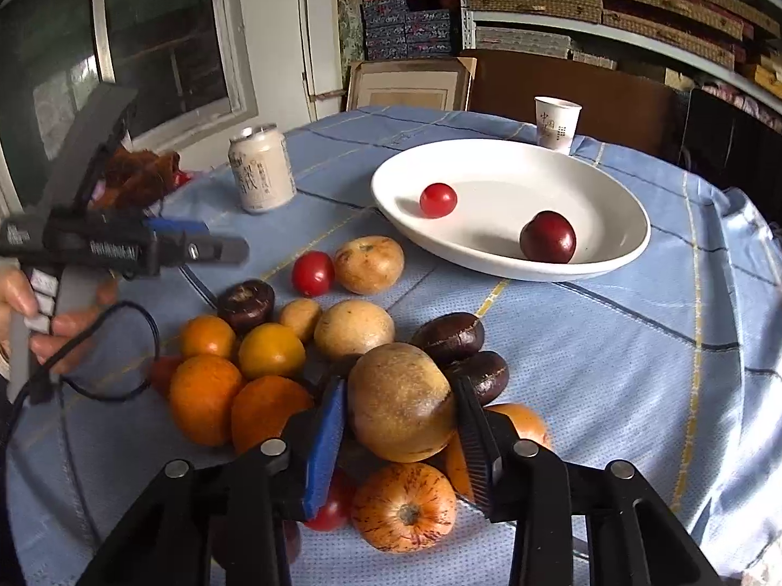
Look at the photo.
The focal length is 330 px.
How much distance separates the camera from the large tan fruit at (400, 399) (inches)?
Approximately 4.2 in
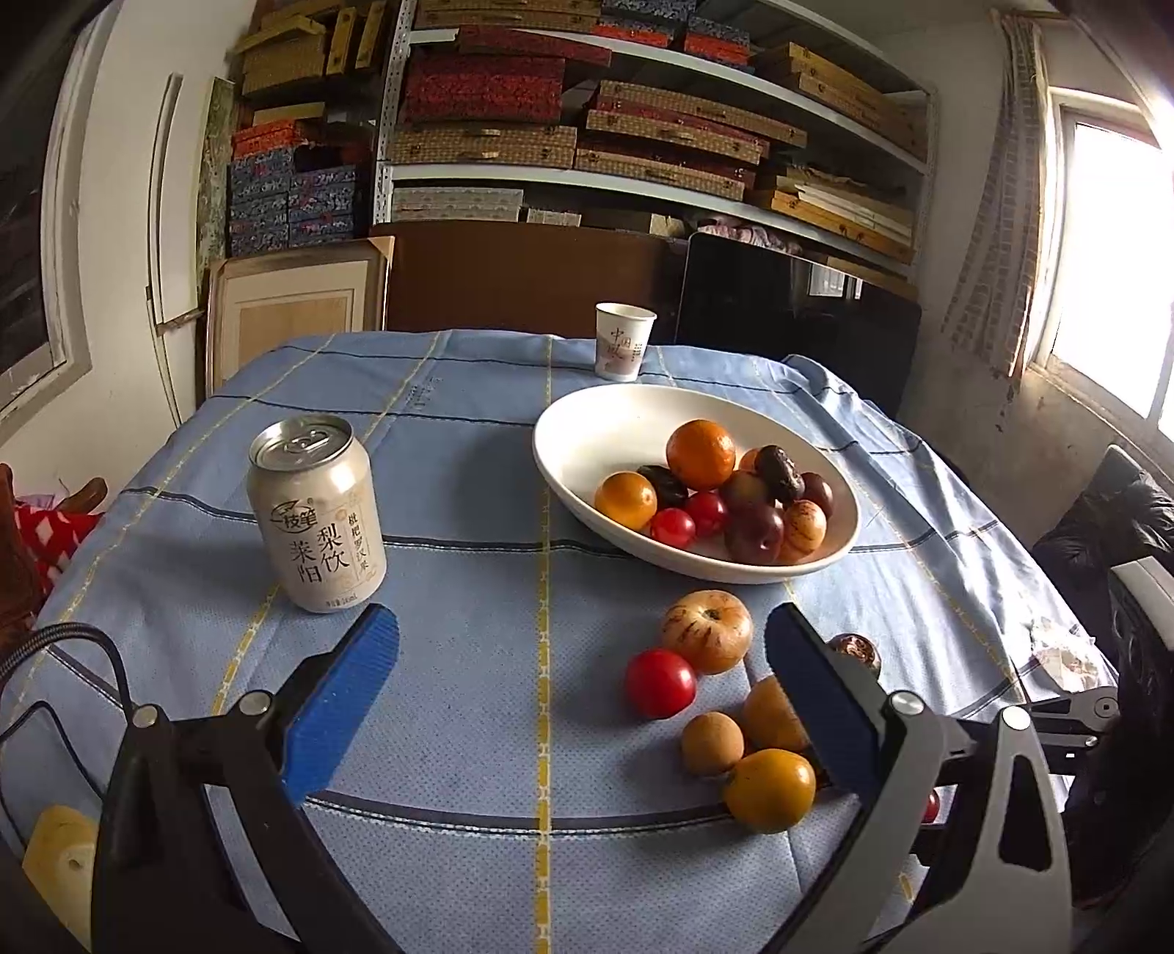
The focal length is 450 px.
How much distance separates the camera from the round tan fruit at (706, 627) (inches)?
Approximately 7.7 in
